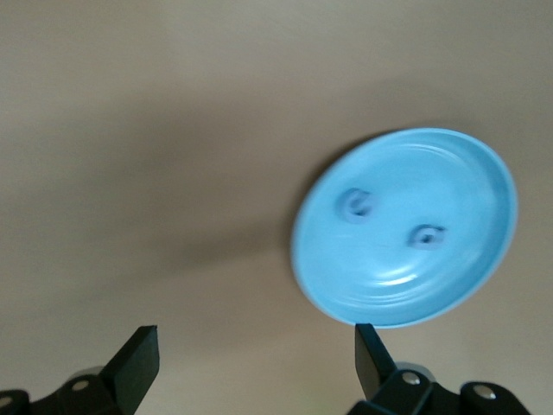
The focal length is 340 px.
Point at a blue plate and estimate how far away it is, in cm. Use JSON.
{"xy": [471, 285], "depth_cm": 32.2}
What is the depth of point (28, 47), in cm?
22.2
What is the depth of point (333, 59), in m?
0.25
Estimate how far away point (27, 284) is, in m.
0.29
